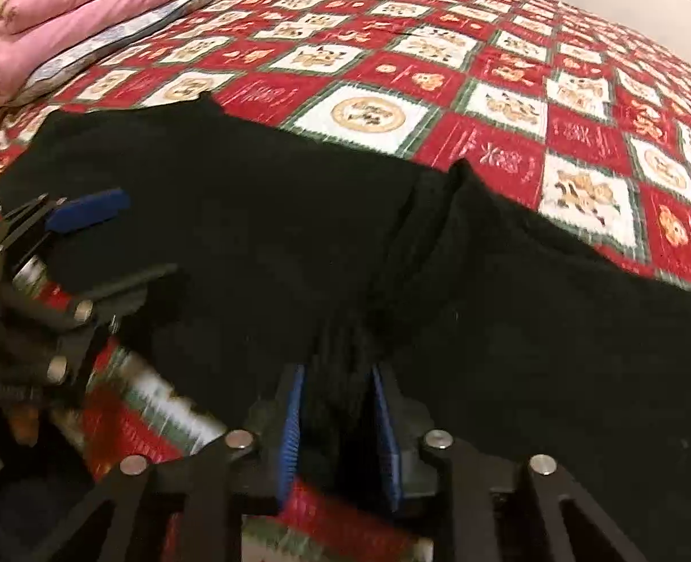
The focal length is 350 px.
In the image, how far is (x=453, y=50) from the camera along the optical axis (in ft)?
1.057

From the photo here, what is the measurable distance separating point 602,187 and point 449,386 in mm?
183

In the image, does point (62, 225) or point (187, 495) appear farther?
point (62, 225)

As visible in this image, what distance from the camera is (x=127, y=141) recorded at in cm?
22.0

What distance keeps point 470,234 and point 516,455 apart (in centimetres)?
10.1

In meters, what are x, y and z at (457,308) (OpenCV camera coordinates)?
(0.048, 0.012, 0.145)

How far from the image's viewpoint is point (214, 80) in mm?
283

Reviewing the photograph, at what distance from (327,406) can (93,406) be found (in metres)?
0.124

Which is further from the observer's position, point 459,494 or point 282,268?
point 282,268

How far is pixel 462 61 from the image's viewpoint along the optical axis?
11.98 inches

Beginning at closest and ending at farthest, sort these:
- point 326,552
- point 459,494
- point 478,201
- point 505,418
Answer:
point 459,494, point 326,552, point 505,418, point 478,201

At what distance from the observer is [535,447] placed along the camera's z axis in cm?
11.2

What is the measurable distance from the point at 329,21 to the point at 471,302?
1.436 feet

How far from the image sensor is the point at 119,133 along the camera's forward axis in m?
0.227

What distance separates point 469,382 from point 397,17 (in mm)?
489

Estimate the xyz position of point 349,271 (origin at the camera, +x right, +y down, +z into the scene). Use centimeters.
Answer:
(0.2, -0.4, 15.6)

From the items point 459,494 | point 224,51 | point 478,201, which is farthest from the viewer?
point 224,51

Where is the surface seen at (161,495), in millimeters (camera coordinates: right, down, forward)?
(-40, 48, 59)

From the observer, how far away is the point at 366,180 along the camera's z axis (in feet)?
0.588

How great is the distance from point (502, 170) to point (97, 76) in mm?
553

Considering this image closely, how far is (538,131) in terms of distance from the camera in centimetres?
22.9

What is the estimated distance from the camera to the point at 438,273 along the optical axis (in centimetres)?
15.0

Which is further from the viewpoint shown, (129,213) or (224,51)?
(224,51)
